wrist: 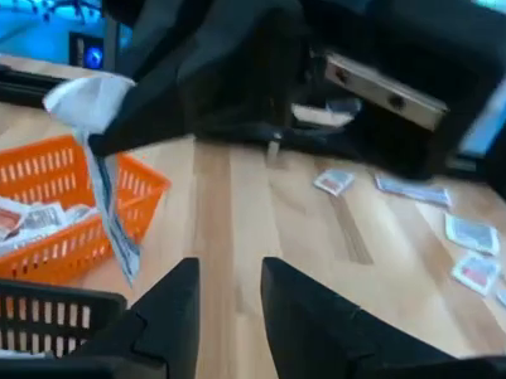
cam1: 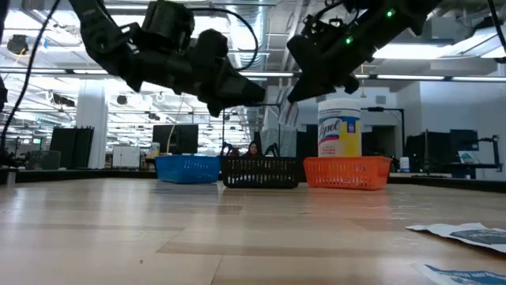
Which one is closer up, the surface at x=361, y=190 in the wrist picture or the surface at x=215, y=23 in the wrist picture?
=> surface at x=215, y=23 in the wrist picture
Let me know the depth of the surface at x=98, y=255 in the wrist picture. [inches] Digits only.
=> 11.5
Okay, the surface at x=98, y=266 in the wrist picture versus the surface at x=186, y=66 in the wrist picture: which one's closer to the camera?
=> surface at x=186, y=66 in the wrist picture
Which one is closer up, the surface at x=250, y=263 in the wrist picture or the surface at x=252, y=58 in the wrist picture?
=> surface at x=252, y=58 in the wrist picture
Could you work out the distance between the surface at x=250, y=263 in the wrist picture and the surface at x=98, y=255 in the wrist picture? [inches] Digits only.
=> 5.0
